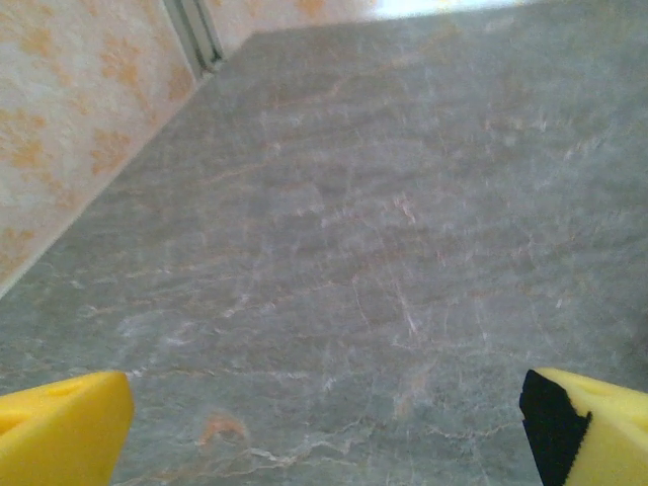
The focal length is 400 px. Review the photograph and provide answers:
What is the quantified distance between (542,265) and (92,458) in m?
0.18

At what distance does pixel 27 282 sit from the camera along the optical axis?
240 millimetres

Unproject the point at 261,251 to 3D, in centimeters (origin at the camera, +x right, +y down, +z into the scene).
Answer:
(-3.1, 0.4, 21.8)

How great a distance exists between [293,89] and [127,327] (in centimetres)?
24.4

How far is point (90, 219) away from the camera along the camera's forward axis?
0.899 ft

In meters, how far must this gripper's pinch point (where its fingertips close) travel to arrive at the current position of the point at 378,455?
0.06

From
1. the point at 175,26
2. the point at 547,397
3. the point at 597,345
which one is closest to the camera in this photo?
the point at 547,397

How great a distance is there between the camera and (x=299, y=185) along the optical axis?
0.25m

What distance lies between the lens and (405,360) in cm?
15.9

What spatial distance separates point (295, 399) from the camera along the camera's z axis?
15.8 centimetres

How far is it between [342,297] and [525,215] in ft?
0.33

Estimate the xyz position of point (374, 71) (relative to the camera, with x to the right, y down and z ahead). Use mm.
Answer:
(48, -149, 343)

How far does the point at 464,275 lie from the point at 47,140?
0.34 meters

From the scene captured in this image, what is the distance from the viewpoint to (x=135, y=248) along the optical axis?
24.2 cm

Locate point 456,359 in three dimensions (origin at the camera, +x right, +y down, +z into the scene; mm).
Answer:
(54, 45, 155)

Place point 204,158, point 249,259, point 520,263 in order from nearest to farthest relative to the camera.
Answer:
point 520,263 < point 249,259 < point 204,158

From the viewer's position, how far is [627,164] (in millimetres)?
209

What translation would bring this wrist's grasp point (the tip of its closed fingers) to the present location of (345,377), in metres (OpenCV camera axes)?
(0.010, 0.019, 0.066)

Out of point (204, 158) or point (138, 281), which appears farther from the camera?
point (204, 158)

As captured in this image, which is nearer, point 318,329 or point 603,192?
point 318,329

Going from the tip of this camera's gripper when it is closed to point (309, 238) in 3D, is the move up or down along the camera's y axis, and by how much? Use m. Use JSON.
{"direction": "up", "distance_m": 0.038}

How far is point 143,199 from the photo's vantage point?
0.28 meters

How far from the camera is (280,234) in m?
0.23

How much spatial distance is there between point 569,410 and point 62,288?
0.25 m

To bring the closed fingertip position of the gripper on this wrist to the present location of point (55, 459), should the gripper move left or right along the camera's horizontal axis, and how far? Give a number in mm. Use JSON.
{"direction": "left", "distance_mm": 49}

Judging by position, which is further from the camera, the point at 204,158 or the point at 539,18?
the point at 539,18

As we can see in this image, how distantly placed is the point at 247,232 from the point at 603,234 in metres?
0.18
